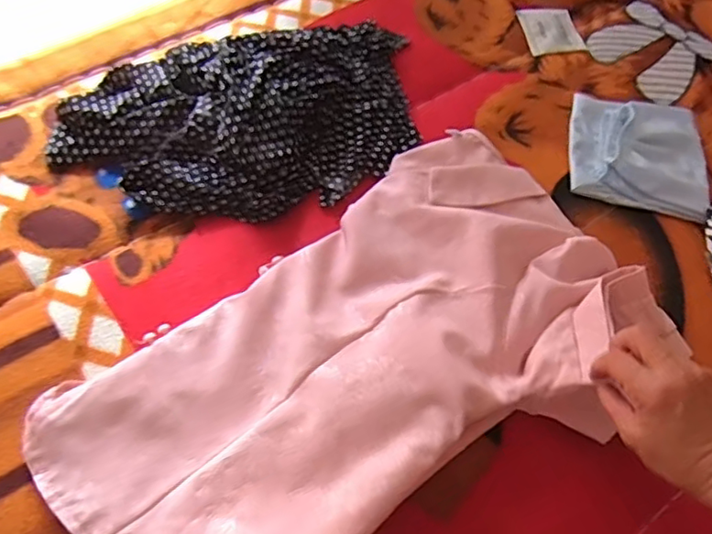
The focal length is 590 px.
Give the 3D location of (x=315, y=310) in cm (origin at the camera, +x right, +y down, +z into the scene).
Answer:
(-3.5, 3.8, 52.1)

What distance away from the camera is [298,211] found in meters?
0.60

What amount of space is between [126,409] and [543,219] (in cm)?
42.6

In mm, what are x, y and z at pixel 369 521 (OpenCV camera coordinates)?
(10, 178, 412)

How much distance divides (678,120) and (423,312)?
1.334 ft

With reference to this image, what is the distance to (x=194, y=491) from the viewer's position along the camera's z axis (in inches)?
17.75

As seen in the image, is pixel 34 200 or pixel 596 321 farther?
pixel 34 200

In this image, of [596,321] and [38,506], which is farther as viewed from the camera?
[596,321]

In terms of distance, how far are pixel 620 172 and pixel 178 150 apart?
0.46 metres

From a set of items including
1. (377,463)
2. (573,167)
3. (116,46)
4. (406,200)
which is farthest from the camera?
(116,46)

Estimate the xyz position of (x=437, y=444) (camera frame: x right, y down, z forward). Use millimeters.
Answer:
(62, 134, 445)

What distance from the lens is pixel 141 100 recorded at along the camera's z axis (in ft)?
2.06

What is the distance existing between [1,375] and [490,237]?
44.1 centimetres

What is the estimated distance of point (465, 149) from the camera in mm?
616

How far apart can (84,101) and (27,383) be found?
0.30 m

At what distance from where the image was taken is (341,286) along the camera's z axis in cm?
54.5

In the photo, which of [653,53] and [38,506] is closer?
[38,506]

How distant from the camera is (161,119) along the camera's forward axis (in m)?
0.62

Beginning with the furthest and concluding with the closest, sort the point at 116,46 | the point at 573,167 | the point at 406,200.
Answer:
the point at 116,46 > the point at 573,167 > the point at 406,200

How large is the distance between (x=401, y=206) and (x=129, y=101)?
309 millimetres

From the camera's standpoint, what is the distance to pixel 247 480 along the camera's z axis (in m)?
0.45

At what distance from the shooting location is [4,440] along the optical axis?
476 mm

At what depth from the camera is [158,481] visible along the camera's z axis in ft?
1.50
